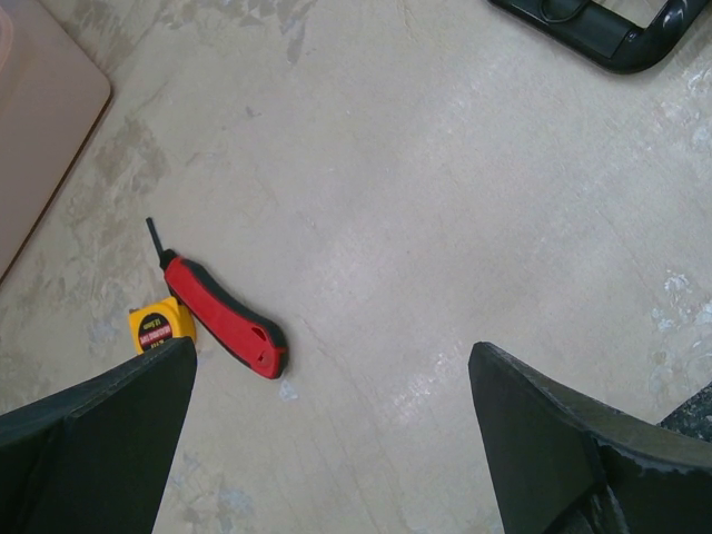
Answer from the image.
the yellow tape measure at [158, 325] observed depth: 0.415 m
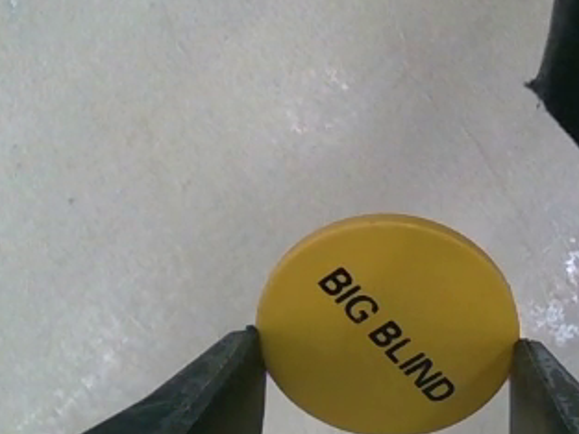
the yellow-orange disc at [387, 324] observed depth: 0.143 m
